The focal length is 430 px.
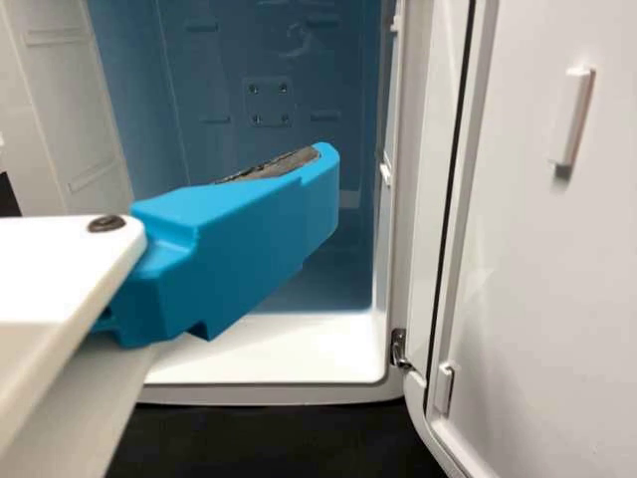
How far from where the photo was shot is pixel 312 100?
442 mm

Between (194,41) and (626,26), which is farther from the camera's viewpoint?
(194,41)

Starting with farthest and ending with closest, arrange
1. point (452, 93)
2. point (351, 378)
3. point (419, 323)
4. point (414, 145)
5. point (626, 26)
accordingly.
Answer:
point (351, 378) → point (419, 323) → point (414, 145) → point (452, 93) → point (626, 26)

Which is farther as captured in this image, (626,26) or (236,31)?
(236,31)

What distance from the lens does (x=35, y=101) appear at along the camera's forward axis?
256 mm

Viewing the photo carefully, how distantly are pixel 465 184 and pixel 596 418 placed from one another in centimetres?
11.5

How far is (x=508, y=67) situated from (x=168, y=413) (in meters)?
0.339

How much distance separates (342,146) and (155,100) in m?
0.193

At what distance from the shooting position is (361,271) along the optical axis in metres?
0.468

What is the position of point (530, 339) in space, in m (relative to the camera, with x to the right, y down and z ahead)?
(0.101, 0.046, 0.204)

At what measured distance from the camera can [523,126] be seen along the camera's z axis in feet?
0.604

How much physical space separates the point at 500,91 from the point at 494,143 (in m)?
0.023

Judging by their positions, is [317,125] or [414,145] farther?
[317,125]

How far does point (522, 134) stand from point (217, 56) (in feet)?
1.083

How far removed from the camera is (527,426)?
8.61 inches

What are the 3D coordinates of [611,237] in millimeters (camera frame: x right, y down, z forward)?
(107, -1, 158)

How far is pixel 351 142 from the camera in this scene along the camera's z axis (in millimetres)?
460

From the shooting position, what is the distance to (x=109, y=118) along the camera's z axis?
1.081 feet

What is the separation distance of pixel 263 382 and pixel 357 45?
1.044ft

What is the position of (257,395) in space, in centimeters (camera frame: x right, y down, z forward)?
(-4.6, 12.5, 34.8)

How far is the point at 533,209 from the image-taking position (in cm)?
18.7

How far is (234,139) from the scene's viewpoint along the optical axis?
0.462m

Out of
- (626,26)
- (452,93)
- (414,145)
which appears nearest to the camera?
(626,26)
